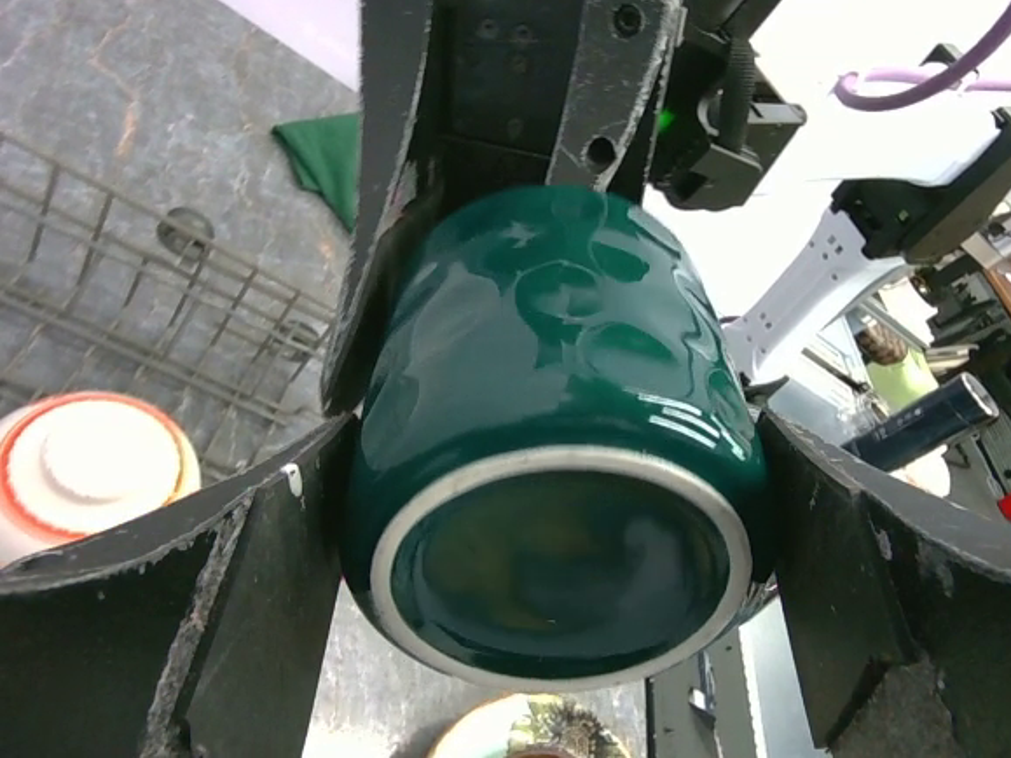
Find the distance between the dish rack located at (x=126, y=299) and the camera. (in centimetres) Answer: It's 45.1 centimetres away.
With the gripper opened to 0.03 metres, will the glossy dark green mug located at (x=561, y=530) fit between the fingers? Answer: no
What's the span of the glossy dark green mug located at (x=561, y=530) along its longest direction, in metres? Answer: 0.110 metres or so.
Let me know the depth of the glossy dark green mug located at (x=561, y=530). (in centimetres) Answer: Somewhere near 12.0 centimetres.
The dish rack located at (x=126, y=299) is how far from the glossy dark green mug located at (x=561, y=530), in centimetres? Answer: About 44.6 centimetres.
